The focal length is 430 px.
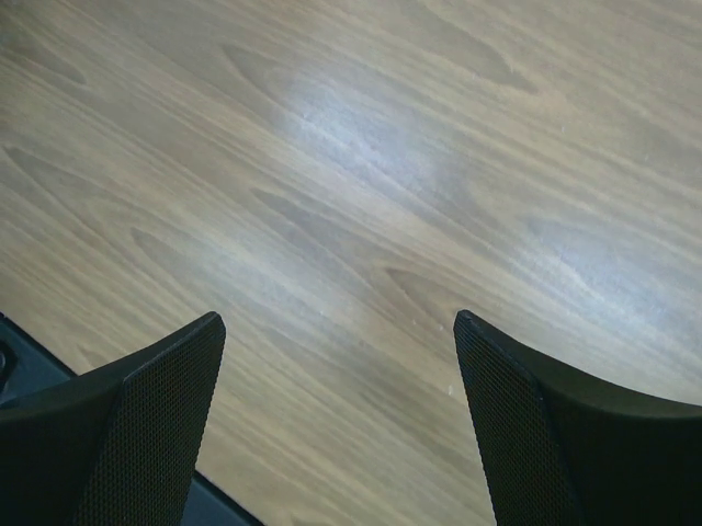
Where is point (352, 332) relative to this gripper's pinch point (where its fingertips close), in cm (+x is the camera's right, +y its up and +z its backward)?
(0.5, -2.1, -11.5)

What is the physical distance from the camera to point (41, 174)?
30.5 centimetres

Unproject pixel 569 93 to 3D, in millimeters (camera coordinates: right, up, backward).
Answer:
(119, 95, -236)

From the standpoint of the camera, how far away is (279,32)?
0.879 ft

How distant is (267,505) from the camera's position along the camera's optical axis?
0.913 feet

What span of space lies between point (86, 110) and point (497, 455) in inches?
13.04

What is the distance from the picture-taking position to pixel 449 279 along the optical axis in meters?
0.252

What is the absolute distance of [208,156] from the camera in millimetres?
279

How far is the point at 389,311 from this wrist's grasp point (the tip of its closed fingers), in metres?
0.114

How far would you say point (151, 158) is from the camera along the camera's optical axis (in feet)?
0.943

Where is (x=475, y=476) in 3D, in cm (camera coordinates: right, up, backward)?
(7.2, -12.4, -25.2)

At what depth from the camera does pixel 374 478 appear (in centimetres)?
26.4

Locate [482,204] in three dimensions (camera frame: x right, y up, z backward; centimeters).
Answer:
(7.3, 3.5, -24.7)

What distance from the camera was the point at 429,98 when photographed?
25.1 cm

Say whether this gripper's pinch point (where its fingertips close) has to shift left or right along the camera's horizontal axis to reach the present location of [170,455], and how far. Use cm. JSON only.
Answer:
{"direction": "left", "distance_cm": 4.0}

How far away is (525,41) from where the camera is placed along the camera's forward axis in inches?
9.43

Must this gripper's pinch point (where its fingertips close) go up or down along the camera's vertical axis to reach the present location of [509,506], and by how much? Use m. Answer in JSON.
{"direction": "down", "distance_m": 0.037}

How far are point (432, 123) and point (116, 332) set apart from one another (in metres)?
0.252

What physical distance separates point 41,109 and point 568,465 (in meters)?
0.377

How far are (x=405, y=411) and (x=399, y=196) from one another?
129mm

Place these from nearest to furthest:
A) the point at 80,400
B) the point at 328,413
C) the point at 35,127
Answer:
the point at 80,400
the point at 328,413
the point at 35,127

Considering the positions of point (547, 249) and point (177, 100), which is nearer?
point (547, 249)

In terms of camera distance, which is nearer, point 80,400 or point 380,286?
point 80,400

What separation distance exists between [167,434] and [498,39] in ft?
0.830

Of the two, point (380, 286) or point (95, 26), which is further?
point (95, 26)

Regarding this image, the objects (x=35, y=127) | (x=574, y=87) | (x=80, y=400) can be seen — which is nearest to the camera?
(x=80, y=400)

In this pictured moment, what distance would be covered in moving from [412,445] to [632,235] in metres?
0.173
